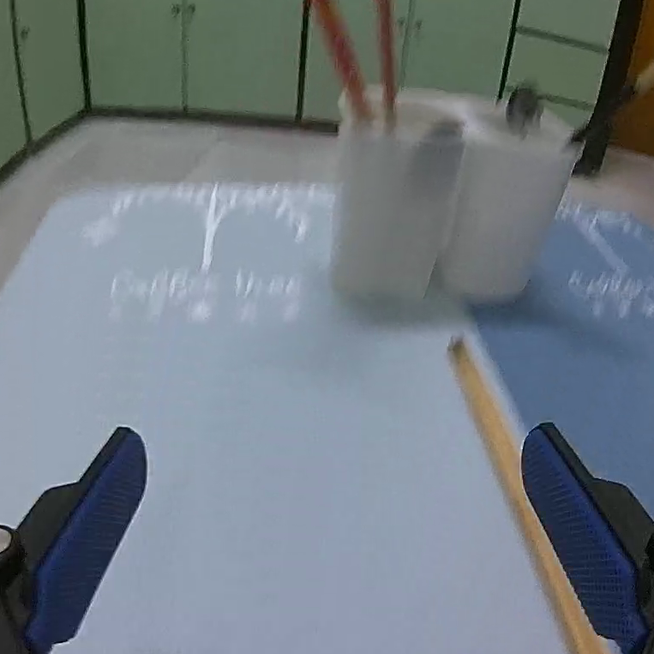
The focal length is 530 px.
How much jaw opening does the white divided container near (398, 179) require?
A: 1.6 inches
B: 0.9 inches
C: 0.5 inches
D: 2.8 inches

D

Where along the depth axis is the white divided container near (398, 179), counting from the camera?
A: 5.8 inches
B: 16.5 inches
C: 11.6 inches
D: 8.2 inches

C

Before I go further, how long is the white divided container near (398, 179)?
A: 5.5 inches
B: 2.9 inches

A

